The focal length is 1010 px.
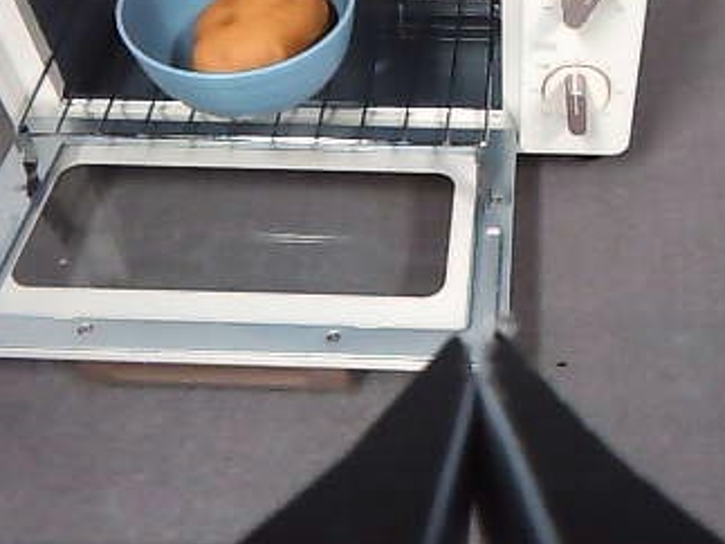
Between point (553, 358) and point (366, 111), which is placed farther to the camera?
point (366, 111)

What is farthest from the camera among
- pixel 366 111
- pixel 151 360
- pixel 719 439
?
pixel 366 111

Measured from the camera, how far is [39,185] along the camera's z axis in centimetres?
62.2

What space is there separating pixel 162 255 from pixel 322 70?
0.499 ft

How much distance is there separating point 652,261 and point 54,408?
1.069 feet

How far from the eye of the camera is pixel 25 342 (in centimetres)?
53.6

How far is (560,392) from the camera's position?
52.2 cm

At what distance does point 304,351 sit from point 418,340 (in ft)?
0.19

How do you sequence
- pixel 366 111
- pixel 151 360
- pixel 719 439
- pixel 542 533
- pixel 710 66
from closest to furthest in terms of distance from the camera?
1. pixel 542 533
2. pixel 719 439
3. pixel 151 360
4. pixel 366 111
5. pixel 710 66

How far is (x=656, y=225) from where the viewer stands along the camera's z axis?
57.7cm

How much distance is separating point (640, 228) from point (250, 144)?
23.4cm

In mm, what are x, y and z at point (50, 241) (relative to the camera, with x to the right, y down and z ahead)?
(-178, -19, 612)

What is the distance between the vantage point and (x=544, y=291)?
559 millimetres

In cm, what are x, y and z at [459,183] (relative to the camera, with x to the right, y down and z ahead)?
(5.5, -5.1, 57.9)

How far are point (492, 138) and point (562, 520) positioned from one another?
507 mm

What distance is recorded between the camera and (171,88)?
0.52 meters

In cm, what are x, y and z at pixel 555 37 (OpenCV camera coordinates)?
(9.9, -12.1, 50.8)

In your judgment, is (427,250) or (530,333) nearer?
(530,333)

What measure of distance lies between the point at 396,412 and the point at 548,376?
17.04 inches

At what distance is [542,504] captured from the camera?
89mm

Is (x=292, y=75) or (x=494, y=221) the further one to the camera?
(x=494, y=221)

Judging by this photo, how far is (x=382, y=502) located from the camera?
9.0 cm

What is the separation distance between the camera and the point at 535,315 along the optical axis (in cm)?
55.1
